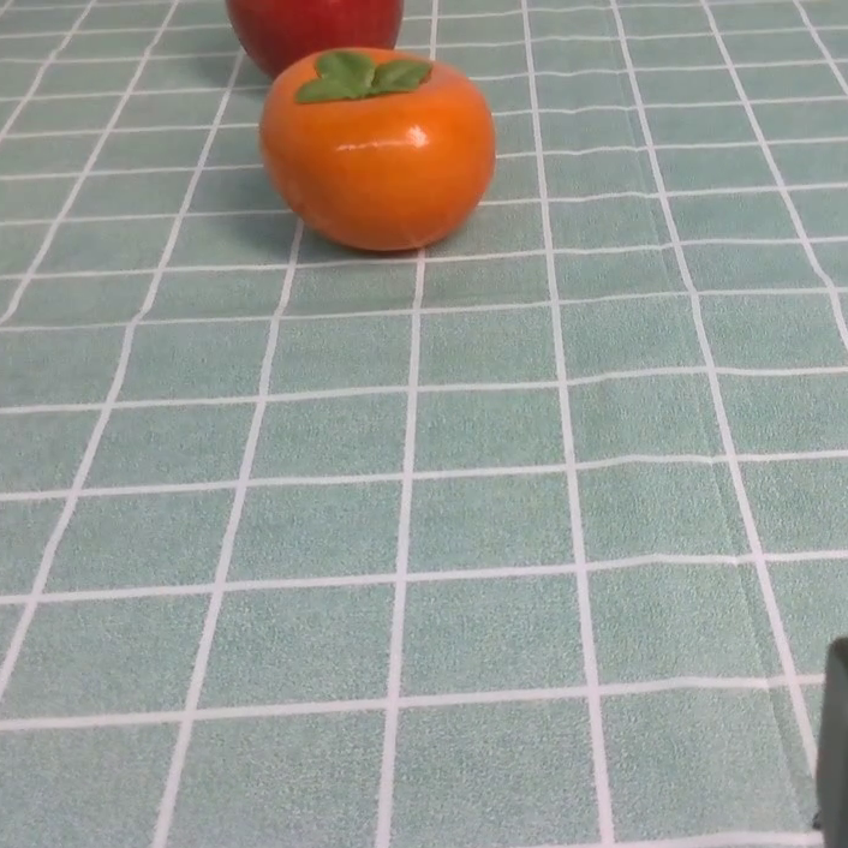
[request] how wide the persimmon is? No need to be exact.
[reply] 0.09 m
